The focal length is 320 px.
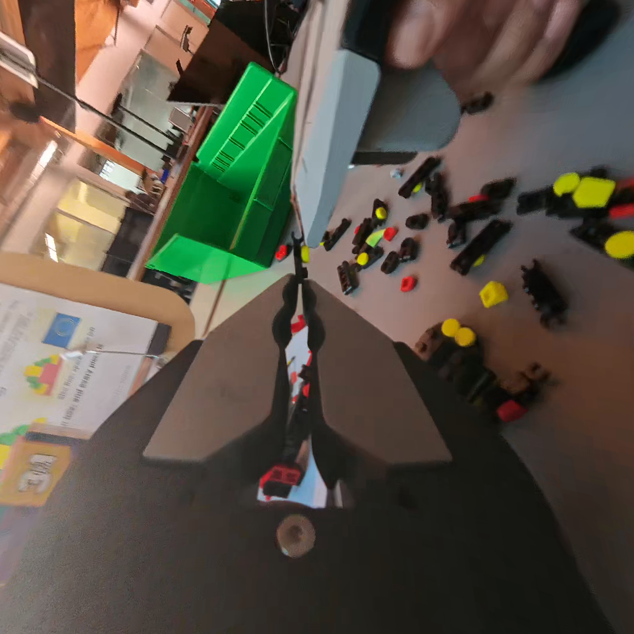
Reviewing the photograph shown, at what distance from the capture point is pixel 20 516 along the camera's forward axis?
0.575 ft

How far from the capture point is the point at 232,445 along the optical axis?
66 millimetres

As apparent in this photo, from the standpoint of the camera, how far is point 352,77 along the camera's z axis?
99mm

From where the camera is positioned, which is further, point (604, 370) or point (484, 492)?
point (604, 370)

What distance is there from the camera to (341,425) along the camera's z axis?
72mm

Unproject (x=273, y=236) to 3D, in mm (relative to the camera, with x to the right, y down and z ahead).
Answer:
(-51, -92, 355)

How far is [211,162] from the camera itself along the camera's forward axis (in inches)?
21.07

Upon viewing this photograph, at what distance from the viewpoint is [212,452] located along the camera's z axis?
0.213 feet

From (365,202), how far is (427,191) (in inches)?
2.59

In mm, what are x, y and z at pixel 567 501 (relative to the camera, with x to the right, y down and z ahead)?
(74, 55, 102)

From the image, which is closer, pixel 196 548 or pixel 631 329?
pixel 196 548

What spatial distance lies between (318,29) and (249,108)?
1.049 ft

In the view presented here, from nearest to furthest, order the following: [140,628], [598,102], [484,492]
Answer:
[140,628]
[484,492]
[598,102]

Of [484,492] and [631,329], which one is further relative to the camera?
[631,329]

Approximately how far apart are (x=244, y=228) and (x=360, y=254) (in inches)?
6.08

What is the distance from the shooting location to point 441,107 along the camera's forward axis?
0.12 m

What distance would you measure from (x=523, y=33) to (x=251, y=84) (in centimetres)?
33.1

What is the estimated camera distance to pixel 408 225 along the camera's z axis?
0.639 feet

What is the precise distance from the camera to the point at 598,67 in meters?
0.14

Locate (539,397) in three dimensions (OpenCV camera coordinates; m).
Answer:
(0.076, 0.027, 0.117)

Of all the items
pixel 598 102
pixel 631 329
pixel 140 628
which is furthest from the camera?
pixel 598 102

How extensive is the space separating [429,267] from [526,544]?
0.14 meters

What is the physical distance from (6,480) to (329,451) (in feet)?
0.70
